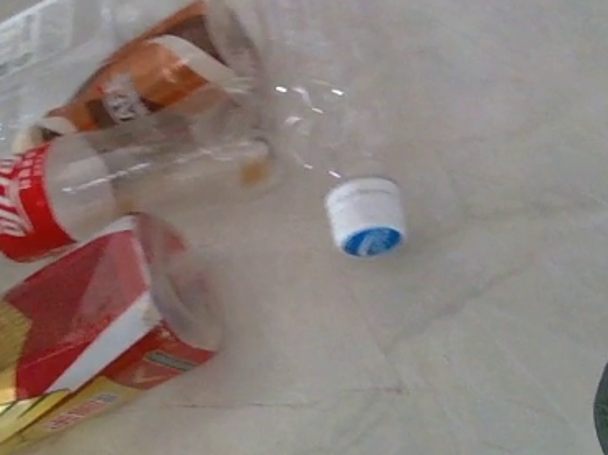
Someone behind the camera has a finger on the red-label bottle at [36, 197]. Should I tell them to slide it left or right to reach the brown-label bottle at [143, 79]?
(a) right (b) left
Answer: (a) right
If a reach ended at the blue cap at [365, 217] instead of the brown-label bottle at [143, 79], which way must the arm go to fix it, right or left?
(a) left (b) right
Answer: (a) left
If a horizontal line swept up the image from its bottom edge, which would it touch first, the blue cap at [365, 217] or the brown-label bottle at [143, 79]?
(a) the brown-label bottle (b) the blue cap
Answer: (b) the blue cap
